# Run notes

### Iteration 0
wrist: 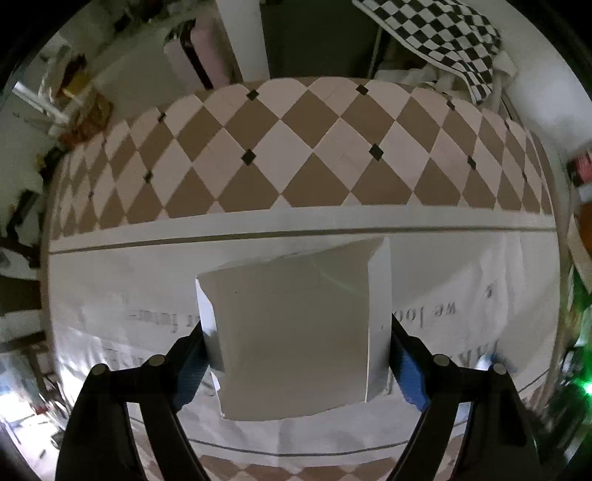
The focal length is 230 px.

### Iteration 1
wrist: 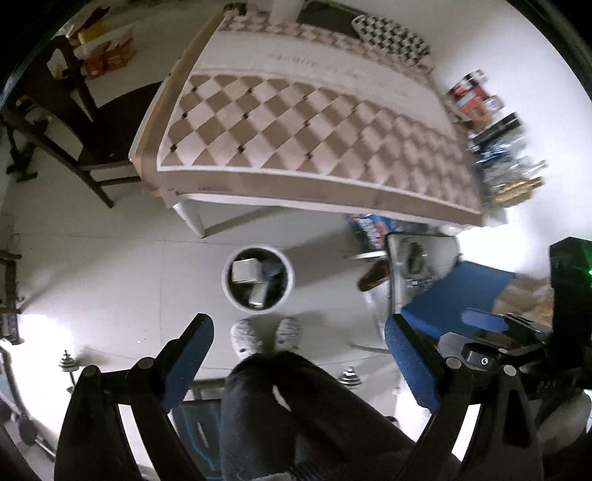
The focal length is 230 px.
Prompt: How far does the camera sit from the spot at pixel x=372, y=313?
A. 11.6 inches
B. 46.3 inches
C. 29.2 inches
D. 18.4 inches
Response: B. 46.3 inches

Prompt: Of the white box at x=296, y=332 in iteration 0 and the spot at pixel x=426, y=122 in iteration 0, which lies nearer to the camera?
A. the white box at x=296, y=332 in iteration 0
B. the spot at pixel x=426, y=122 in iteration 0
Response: A. the white box at x=296, y=332 in iteration 0

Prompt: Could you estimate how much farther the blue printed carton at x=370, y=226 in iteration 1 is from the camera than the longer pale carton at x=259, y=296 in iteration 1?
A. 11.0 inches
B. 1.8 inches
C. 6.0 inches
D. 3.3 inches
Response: A. 11.0 inches

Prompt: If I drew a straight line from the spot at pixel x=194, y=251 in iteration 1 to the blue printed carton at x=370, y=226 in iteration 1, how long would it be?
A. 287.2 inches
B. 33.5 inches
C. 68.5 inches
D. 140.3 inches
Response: B. 33.5 inches

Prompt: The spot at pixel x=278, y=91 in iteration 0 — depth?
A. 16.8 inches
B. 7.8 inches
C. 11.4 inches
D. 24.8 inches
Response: B. 7.8 inches

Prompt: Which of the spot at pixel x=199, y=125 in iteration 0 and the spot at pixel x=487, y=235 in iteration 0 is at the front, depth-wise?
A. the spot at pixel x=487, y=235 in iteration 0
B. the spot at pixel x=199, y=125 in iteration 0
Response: A. the spot at pixel x=487, y=235 in iteration 0

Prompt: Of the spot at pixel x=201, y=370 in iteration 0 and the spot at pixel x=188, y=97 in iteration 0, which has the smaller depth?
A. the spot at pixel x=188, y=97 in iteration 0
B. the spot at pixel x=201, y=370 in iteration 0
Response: B. the spot at pixel x=201, y=370 in iteration 0

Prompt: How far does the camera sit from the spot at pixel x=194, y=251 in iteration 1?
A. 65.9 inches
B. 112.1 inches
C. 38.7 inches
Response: C. 38.7 inches

